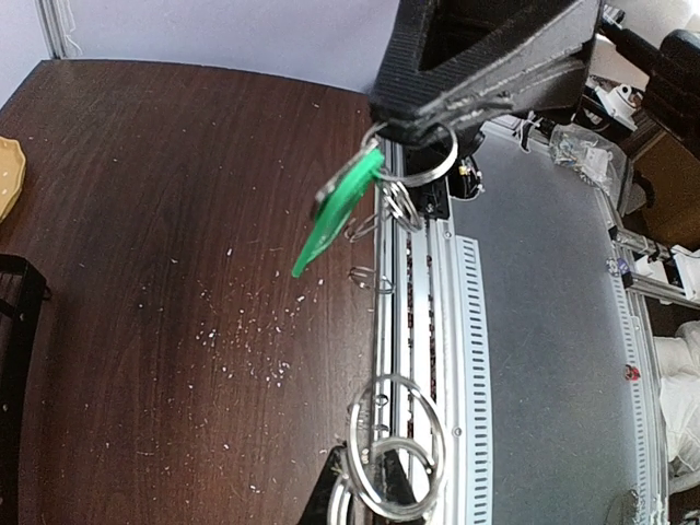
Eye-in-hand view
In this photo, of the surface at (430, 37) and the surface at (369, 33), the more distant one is the surface at (369, 33).
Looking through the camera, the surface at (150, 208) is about 41.5cm away.
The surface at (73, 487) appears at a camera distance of 25.9cm.
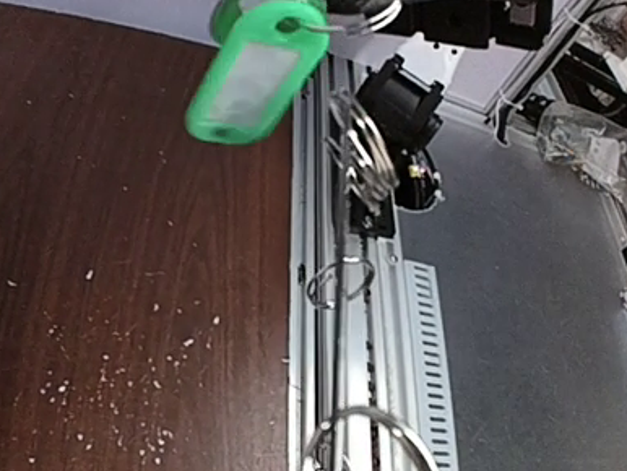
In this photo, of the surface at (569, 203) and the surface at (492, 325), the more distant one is the surface at (569, 203).
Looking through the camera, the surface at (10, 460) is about 33.1cm away.
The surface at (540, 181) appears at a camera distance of 77.6cm.
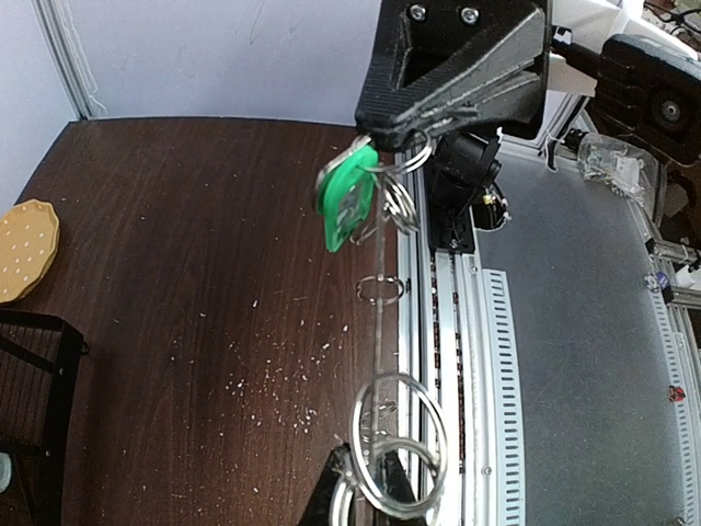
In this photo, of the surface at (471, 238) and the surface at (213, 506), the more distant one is the surface at (471, 238).
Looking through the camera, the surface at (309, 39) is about 53.7cm away.
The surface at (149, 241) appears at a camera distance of 46.8cm.
